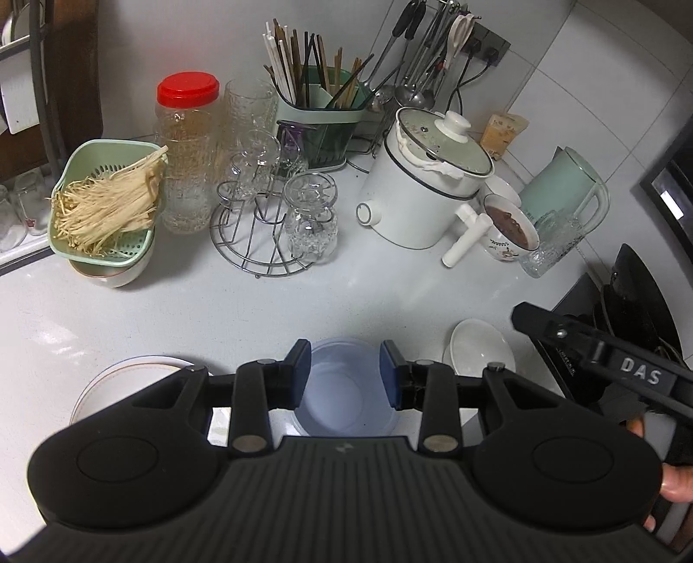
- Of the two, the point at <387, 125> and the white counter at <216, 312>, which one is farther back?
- My answer is the point at <387, 125>.
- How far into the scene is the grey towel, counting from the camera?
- I can't see the grey towel here.
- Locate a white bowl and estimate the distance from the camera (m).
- <481, 346>, 0.45 m
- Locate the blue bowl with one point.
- <346, 389>
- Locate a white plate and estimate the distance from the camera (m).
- <126, 381>, 0.26 m
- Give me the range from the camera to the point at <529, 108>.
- Its depth is about 0.84 m.
